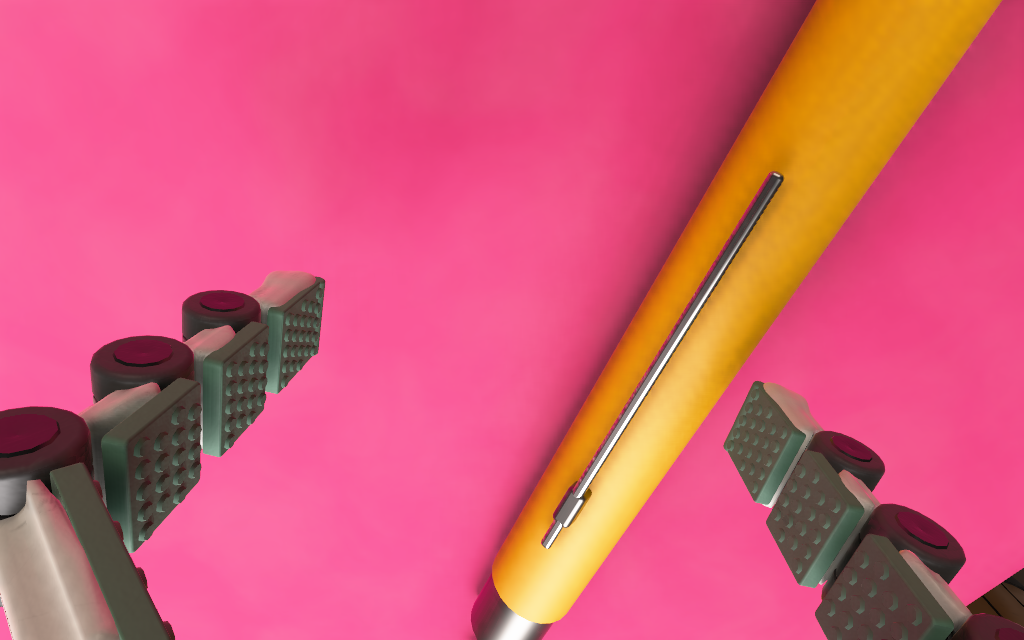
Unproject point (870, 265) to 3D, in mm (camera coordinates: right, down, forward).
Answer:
(115, -18, 176)

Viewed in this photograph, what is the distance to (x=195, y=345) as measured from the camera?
10.2cm

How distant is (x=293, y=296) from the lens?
0.421 ft

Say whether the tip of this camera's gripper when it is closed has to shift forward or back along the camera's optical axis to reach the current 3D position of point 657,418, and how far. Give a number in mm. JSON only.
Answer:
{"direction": "forward", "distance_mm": 19}

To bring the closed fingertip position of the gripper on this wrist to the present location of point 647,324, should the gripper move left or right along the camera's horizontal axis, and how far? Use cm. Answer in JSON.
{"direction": "right", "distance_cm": 3.5}

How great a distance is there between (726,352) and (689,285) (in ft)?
0.07

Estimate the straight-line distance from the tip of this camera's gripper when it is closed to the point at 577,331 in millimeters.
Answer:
46

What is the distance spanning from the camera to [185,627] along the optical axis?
0.27 metres

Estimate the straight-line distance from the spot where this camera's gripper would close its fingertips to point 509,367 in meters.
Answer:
0.05

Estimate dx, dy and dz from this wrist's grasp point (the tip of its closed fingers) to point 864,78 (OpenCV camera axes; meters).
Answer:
(0.075, -0.067, -0.024)

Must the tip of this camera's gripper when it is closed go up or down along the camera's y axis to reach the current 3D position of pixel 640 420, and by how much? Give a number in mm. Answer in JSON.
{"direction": "down", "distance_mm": 19}

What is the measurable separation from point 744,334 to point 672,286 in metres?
0.02

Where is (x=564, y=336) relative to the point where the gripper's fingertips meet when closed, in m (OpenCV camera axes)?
(0.013, -0.007, 0.043)

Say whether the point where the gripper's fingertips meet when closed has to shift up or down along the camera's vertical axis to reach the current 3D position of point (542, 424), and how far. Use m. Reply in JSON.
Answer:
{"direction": "down", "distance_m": 0.027}

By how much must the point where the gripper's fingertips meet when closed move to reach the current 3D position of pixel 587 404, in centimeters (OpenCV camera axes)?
(2.0, 1.7, 3.9)

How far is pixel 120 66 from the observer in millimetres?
164

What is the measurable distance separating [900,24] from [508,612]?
0.727ft

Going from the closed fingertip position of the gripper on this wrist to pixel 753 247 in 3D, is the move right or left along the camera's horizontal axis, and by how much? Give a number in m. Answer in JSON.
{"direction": "right", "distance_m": 0.058}

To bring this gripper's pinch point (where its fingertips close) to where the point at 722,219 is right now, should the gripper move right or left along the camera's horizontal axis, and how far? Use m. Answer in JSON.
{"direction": "right", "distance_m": 0.051}

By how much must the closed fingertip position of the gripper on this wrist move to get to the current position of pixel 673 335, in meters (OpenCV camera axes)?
(0.039, -0.008, 0.004)
